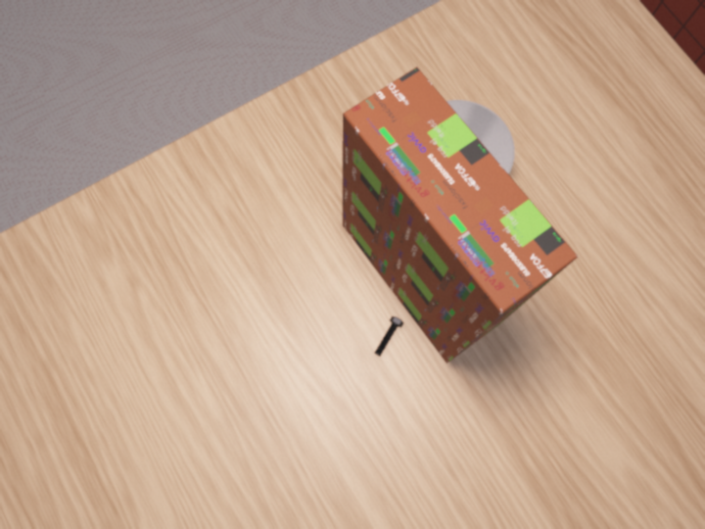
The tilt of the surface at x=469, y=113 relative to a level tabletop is 61 deg.
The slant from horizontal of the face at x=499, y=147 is 60 deg.
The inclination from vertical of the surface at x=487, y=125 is 30 deg.
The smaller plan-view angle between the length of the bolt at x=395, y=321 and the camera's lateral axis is 59 deg.
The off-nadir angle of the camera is 17 deg.
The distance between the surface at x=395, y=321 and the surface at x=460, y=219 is 17 centimeters.
